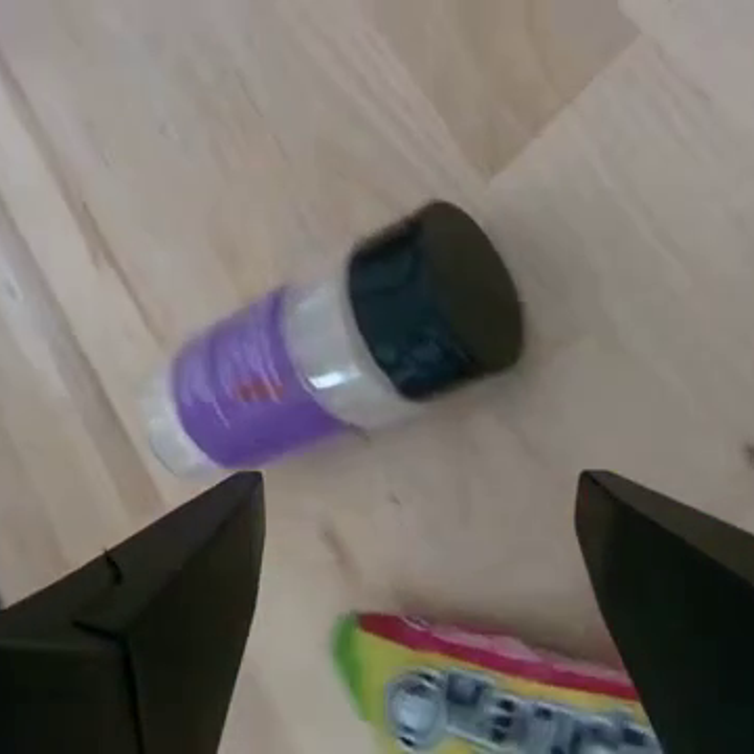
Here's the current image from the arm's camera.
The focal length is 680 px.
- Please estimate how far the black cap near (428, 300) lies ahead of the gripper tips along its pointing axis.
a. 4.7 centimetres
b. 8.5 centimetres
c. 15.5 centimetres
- a
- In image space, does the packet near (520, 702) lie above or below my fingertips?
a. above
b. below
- b
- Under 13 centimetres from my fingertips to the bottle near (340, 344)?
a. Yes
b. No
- a
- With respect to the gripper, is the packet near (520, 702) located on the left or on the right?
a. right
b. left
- a
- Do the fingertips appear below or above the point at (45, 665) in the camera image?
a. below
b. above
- b
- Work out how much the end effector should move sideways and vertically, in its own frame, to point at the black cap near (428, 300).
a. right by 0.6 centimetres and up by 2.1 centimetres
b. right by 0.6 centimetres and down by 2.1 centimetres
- a
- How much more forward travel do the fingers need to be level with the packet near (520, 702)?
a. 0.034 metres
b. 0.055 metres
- a
